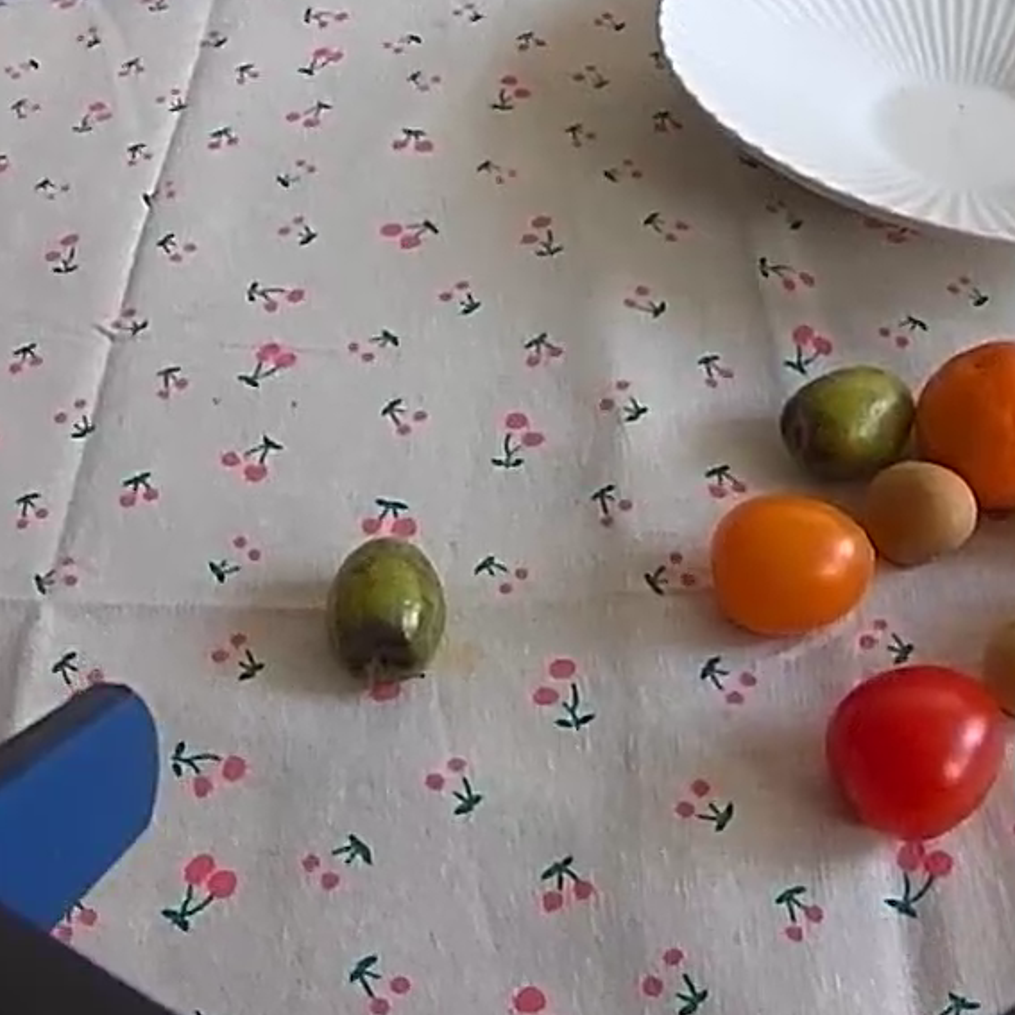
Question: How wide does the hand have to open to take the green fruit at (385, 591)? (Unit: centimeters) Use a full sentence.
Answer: The true width of the green fruit at (385, 591) is 2.6 cm.

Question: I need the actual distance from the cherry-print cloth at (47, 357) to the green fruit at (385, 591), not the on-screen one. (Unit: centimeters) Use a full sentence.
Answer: The vector from the cherry-print cloth at (47, 357) to the green fruit at (385, 591) has a length of 15.2 cm.

